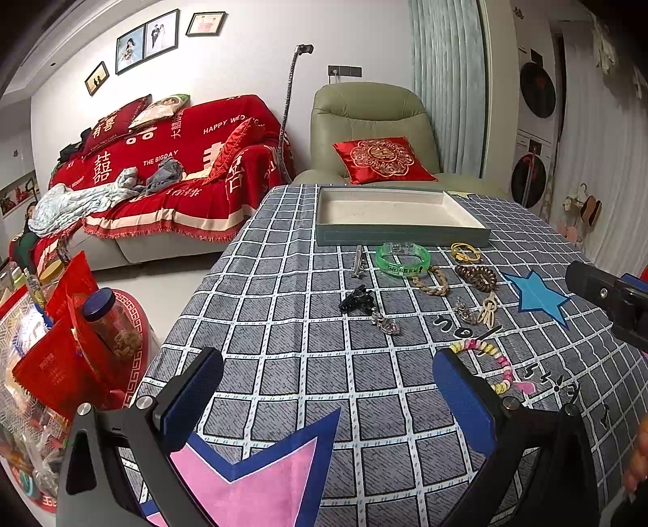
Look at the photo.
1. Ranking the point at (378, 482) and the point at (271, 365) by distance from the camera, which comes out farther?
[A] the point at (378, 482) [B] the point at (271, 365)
B
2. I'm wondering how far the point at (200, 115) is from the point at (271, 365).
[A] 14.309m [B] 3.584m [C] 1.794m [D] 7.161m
C
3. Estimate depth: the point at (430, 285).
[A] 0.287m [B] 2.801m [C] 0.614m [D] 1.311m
A
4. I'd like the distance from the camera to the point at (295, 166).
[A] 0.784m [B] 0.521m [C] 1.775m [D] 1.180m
C
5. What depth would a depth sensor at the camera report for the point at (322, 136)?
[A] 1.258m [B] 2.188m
A
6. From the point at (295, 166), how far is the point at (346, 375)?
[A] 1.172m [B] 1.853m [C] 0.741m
B
